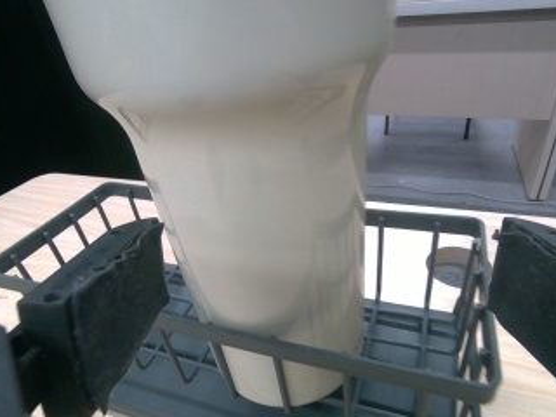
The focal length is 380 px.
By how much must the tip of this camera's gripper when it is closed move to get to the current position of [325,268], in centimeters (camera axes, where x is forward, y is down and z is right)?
(1.6, 1.4, 0.3)

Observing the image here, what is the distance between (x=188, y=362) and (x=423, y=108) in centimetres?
147.0

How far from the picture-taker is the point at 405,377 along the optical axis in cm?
11.9

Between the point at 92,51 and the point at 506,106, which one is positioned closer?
the point at 92,51

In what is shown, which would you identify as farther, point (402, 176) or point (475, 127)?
point (475, 127)

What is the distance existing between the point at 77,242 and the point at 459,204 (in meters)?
1.484

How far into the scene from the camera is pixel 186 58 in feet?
0.271

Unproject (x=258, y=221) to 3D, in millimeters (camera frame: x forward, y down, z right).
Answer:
(111, 4, -6)

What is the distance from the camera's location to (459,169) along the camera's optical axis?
1.758m

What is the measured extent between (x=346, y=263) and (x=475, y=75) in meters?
1.465

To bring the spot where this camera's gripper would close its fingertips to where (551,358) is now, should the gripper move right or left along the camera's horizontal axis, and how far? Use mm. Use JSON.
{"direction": "right", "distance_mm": 43}

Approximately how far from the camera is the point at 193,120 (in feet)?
0.304

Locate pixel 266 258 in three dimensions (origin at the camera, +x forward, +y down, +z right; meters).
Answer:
(0.118, 0.015, -0.003)

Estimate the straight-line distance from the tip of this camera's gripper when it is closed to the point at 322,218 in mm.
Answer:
6

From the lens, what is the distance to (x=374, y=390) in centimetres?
19.4

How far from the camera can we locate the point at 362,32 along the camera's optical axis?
3.49 inches

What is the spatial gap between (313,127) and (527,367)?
0.722 feet

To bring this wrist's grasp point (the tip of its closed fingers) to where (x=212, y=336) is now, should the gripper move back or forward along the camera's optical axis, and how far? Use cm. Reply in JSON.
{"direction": "forward", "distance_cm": 3.2}

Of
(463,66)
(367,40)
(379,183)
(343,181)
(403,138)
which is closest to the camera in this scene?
(367,40)

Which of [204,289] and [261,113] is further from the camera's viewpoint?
[204,289]

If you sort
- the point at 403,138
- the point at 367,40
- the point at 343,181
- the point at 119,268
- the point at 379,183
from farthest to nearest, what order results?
the point at 403,138 > the point at 379,183 > the point at 343,181 > the point at 367,40 > the point at 119,268

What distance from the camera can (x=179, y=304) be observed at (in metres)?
0.252

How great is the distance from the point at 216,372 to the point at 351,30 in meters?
0.196

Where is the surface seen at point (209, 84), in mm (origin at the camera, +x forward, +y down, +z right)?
(85, -28, -15)

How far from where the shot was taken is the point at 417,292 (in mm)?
286

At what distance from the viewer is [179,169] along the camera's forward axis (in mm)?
105

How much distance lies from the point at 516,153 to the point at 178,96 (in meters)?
2.034
